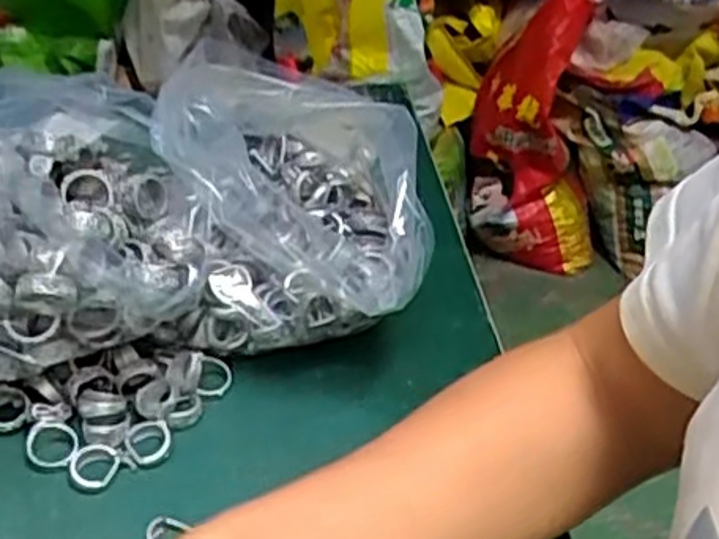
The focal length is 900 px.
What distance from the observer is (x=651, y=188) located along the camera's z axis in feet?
6.008

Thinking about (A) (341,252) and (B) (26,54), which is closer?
(A) (341,252)

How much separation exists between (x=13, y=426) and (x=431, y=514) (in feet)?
0.815

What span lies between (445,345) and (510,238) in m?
1.369

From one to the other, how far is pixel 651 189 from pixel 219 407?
151.1cm

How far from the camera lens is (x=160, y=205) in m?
0.534

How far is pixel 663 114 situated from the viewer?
1.785 meters

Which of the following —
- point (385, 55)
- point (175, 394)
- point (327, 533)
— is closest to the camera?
point (327, 533)

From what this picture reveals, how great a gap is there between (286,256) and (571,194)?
1.434 m

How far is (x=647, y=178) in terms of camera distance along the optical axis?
1.825m

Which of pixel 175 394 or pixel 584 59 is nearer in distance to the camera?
pixel 175 394

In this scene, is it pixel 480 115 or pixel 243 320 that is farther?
pixel 480 115

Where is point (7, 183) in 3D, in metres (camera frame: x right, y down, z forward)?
(-0.163, -0.040, 0.432)

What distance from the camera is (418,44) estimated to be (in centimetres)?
165.1

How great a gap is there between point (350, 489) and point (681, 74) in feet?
5.562

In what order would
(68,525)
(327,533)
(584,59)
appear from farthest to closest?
1. (584,59)
2. (68,525)
3. (327,533)

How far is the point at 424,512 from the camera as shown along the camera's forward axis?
350 mm

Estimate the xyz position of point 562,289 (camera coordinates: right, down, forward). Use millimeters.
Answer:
(425, 42, 1873)

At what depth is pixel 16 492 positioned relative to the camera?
45.8 cm

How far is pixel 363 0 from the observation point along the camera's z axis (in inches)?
62.53

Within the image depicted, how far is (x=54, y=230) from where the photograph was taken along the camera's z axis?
453 mm

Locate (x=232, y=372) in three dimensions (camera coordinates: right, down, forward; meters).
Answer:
(-0.071, 0.058, 0.519)

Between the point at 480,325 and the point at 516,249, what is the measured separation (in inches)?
54.00
